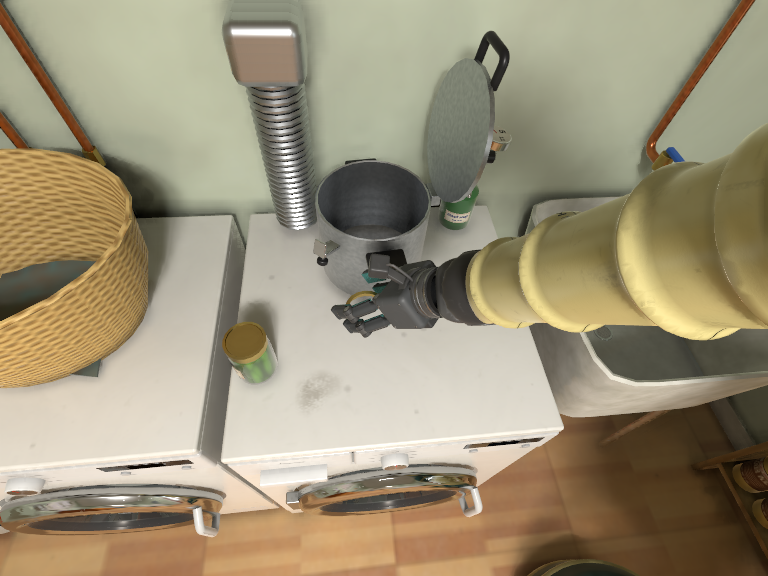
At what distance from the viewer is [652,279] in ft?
0.575

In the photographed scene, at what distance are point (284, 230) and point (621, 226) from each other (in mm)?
849

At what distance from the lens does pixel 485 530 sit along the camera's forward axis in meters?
1.356

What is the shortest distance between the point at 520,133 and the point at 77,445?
1.047m

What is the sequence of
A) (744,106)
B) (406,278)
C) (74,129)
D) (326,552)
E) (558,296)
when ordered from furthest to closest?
1. (326,552)
2. (744,106)
3. (74,129)
4. (406,278)
5. (558,296)

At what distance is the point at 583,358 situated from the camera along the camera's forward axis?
2.727 ft

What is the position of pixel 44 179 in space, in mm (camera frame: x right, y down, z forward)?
(-634, -203, 747)

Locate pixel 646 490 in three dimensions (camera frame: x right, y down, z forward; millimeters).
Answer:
(953, 735, 1452)

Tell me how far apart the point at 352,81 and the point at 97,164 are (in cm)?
47.9

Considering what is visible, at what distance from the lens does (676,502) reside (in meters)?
1.434

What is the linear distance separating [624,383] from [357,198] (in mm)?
658

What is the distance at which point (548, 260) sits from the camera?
25.0 centimetres

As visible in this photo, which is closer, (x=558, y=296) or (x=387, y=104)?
(x=558, y=296)

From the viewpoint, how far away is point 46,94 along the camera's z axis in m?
0.731

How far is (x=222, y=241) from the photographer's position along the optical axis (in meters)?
0.924

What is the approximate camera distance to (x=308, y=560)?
4.217 ft

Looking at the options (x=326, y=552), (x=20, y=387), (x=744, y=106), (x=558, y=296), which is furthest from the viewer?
(x=326, y=552)

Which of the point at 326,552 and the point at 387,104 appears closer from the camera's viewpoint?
the point at 387,104

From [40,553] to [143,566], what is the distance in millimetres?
331

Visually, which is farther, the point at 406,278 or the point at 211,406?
the point at 211,406

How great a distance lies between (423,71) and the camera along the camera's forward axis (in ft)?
2.516

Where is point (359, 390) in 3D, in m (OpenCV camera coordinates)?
(-0.045, 0.189, 0.737)

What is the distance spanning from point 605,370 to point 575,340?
0.090m
